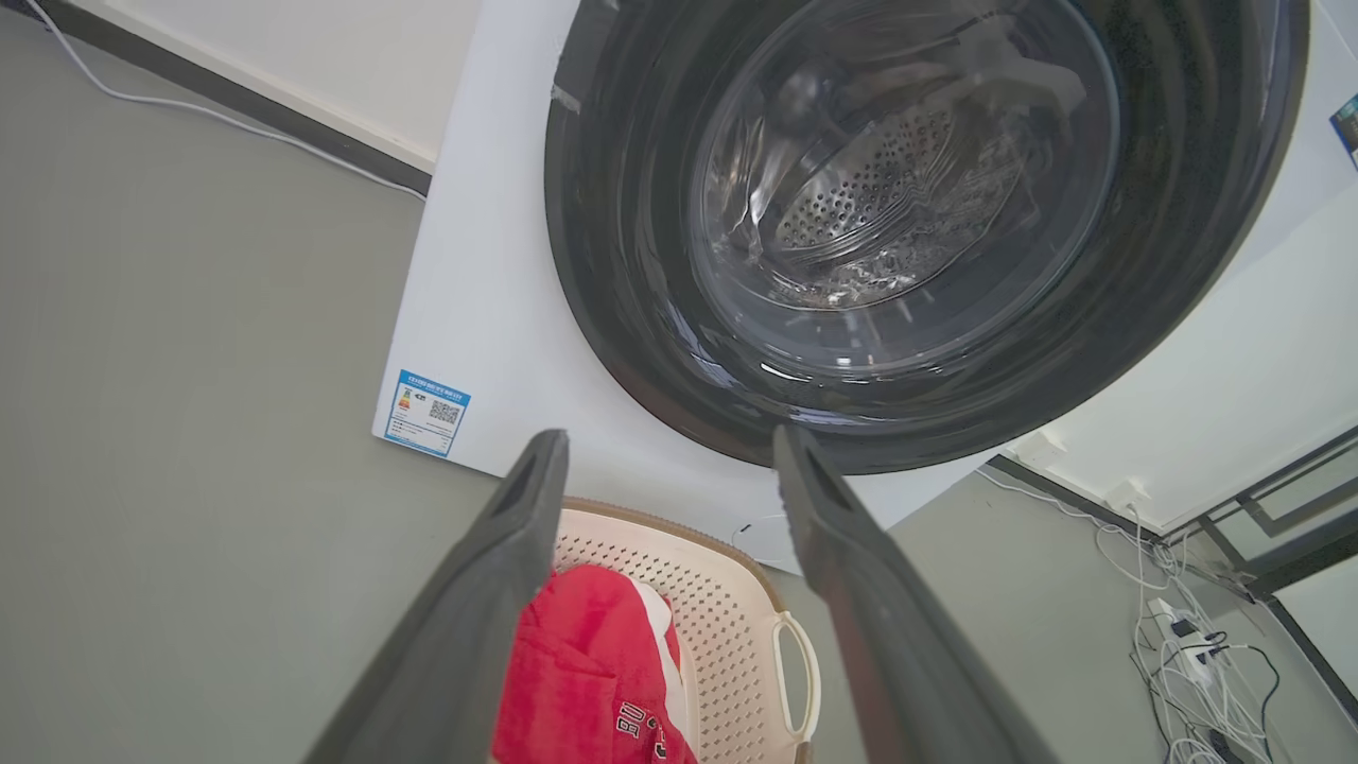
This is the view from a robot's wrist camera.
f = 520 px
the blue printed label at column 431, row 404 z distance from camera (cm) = 54
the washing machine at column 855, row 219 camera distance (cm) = 42
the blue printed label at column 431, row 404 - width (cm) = 7
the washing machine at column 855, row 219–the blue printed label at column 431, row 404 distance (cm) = 45
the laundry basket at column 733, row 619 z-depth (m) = 0.55
